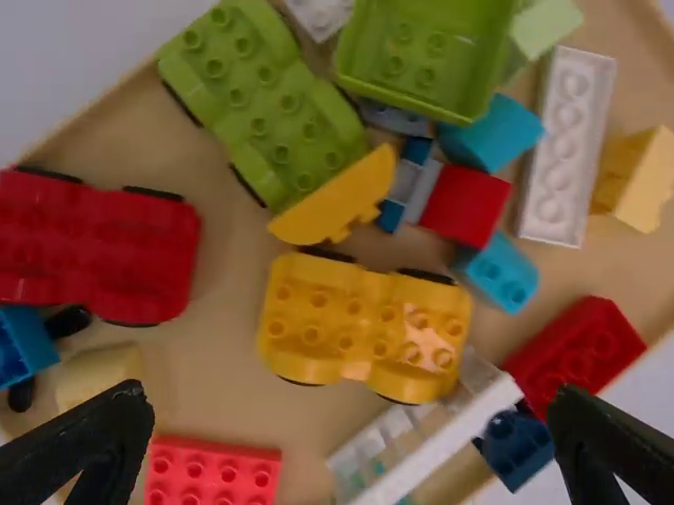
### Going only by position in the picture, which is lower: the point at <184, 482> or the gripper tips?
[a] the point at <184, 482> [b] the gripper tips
[a] the point at <184, 482>

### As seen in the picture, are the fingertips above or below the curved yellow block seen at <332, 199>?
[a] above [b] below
[b] below

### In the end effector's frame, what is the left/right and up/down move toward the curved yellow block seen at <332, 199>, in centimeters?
left 0.6 centimeters, then up 1.7 centimeters

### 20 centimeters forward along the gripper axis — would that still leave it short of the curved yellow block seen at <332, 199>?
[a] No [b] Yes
[a] No

